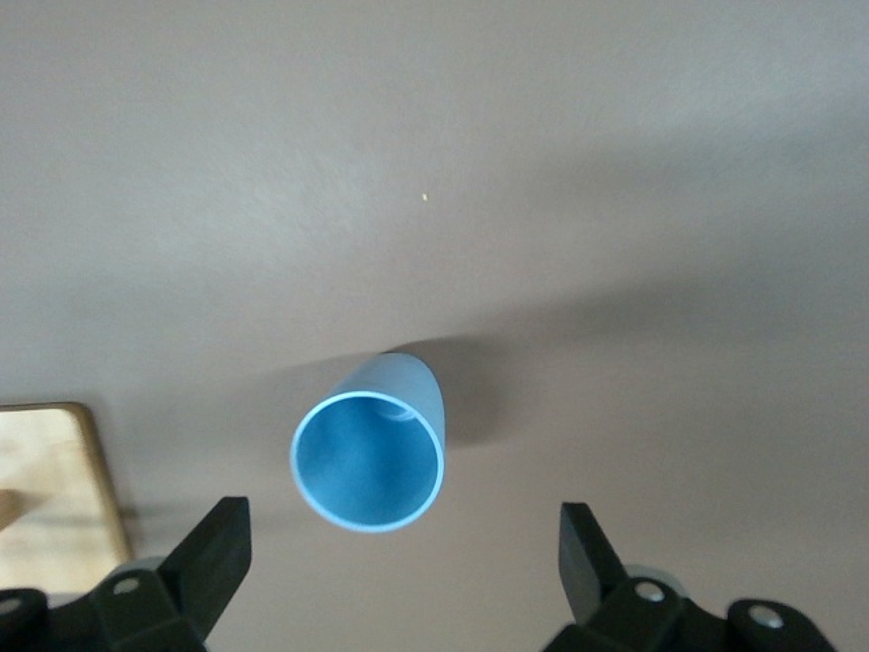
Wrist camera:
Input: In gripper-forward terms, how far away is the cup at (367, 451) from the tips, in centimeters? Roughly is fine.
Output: 17 cm
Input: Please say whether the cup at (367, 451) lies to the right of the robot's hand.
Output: No
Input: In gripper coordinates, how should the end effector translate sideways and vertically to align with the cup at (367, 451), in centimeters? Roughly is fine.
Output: Left by 4 cm, down by 3 cm
